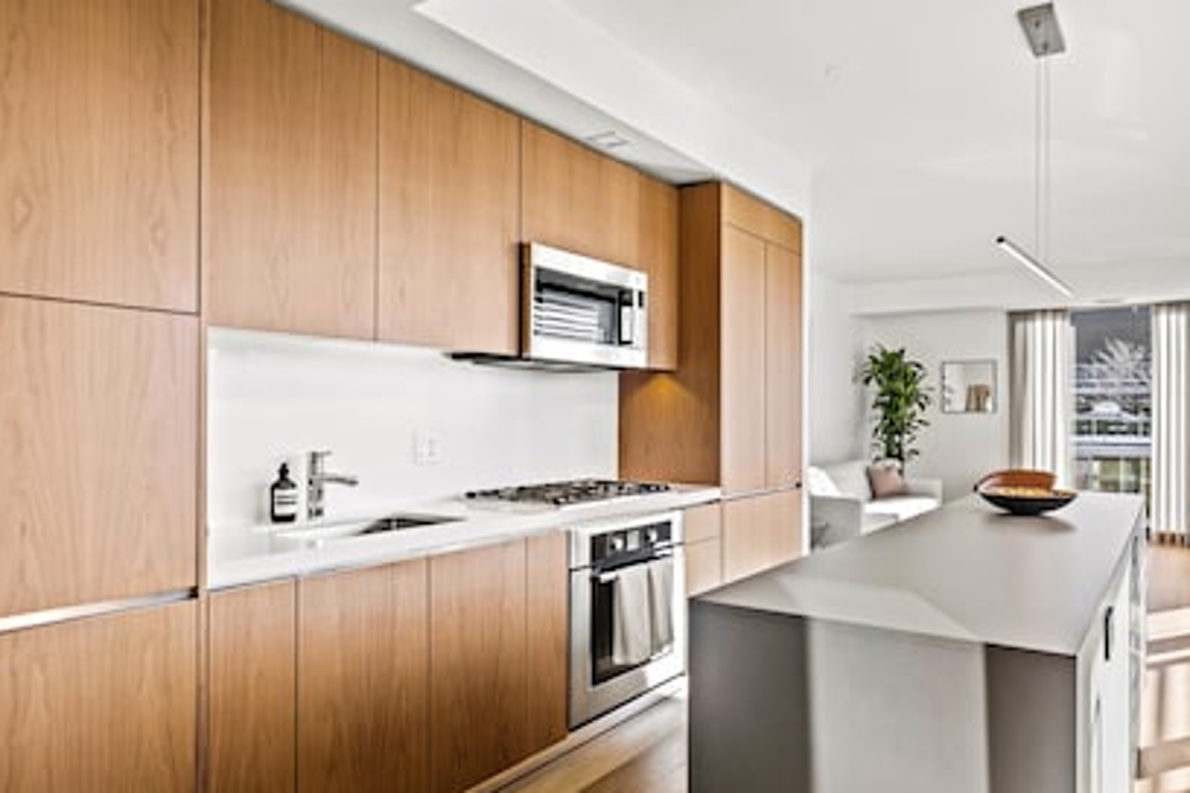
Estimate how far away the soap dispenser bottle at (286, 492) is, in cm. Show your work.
Edges: (284, 461), (284, 524)
Physical size: about 19.6 cm
Size in the image = 524 - 461 = 63 px
Focal length: about 850 px
Depth = focal length * physical size / size in the image = 850 * 19.6 / 63 = 264.4 cm
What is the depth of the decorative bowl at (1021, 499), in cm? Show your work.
Edges: (979, 496), (1077, 496)
Physical size: about 30.3 cm
Size in the image = 1077 - 979 = 98 px
Depth = focal length * physical size / size in the image = 850 * 30.3 / 98 = 262.8 cm
